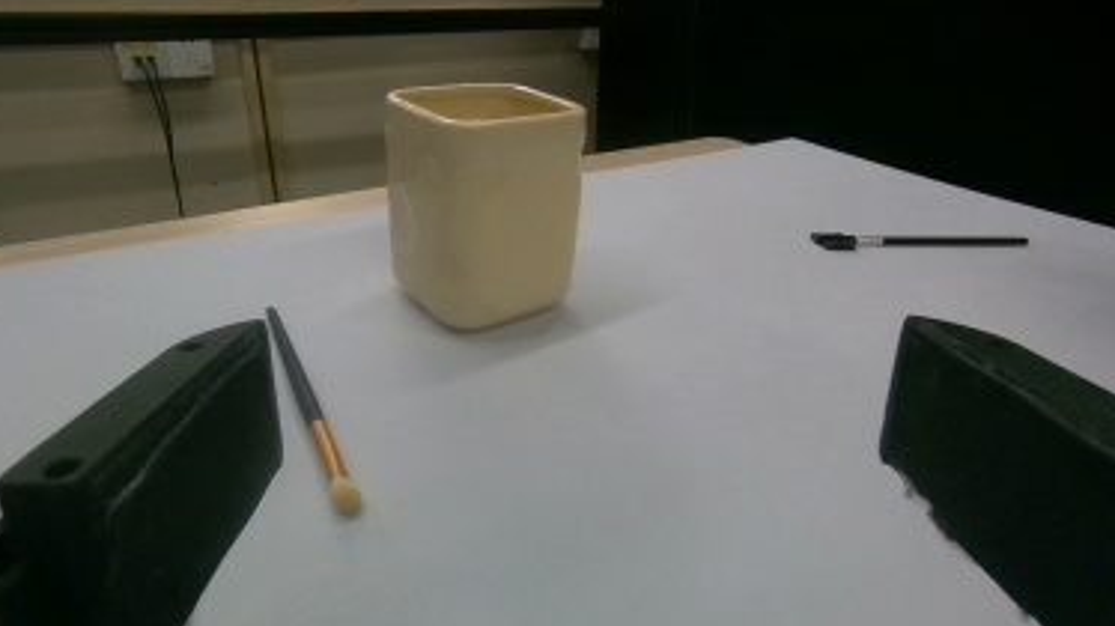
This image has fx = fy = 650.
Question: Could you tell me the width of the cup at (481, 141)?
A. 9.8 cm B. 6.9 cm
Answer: A

